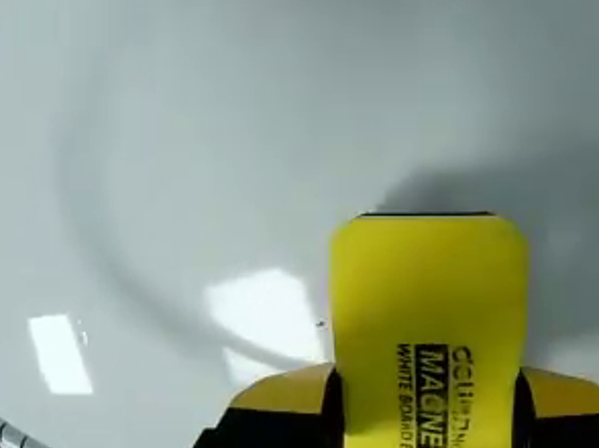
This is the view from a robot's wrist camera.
Estimate the real-world distance between the whiteboard at (x=172, y=117) and the yellow eraser at (x=428, y=298). Answer: About 12.1 centimetres apart.
What's nearer the camera in this picture, the surface at (x=426, y=263) or the whiteboard at (x=172, y=117)? Answer: Should be the surface at (x=426, y=263).
So how far away from us is the yellow eraser at (x=428, y=298) in this picture? Answer: It's 9.9 centimetres away.
Assess if the surface at (x=84, y=110) is at a larger distance from the camera than the surface at (x=247, y=23). Answer: Yes.
How much distance separates the camera from the surface at (x=219, y=261)? Answer: Estimated at 16.2 centimetres.
distance from the surface at (x=219, y=261) to the surface at (x=84, y=314)? Answer: That's roughly 8.7 centimetres.
hey which is further back, the surface at (x=253, y=49) or the surface at (x=84, y=314) Answer: That would be the surface at (x=84, y=314).
How far is the surface at (x=233, y=277) from where the picture was taken? Answer: Looks like 16.1 centimetres.
